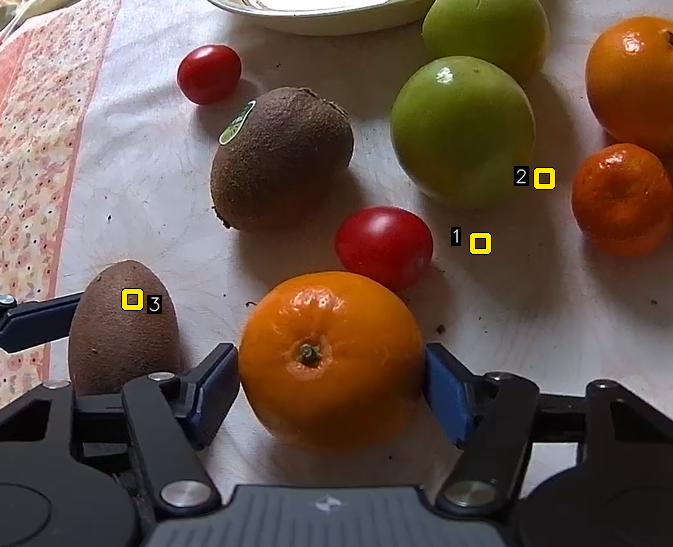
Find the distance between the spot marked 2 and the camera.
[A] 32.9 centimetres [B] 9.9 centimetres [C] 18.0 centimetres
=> C
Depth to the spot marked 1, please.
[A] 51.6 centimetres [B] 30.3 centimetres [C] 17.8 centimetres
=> C
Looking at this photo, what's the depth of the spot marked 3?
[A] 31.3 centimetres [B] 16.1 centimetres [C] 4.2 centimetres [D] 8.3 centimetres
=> B
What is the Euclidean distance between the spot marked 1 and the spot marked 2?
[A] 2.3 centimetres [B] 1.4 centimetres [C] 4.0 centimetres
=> C
